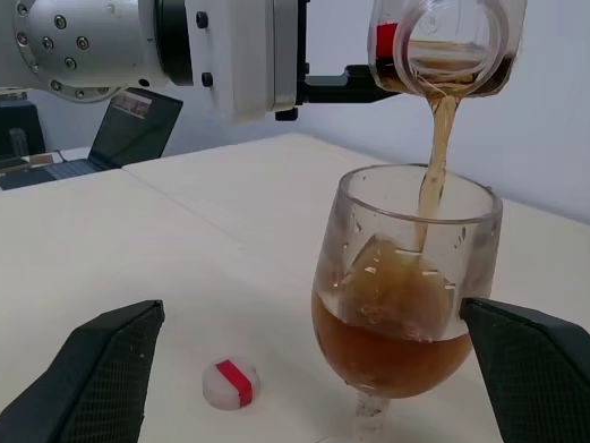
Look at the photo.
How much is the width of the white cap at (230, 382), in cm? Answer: 3.9
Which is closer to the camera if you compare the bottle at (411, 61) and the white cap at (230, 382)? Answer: bottle
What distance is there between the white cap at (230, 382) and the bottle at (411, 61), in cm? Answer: 22.1
